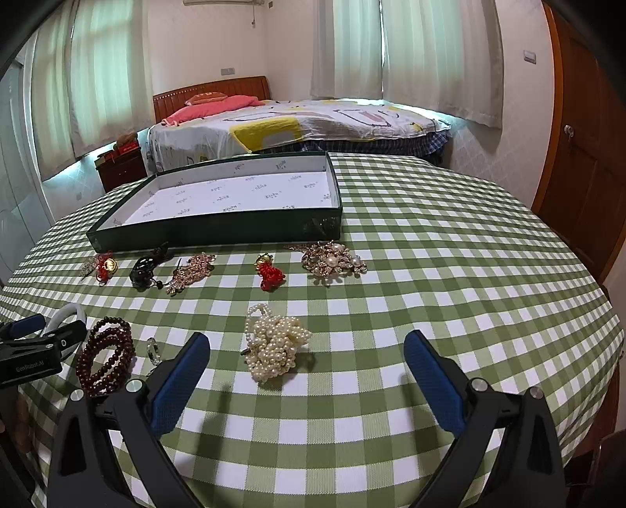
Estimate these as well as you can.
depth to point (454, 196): 32 centimetres
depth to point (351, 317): 16 centimetres
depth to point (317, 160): 37 centimetres
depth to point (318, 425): 11 centimetres
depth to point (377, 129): 85 centimetres
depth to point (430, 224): 25 centimetres
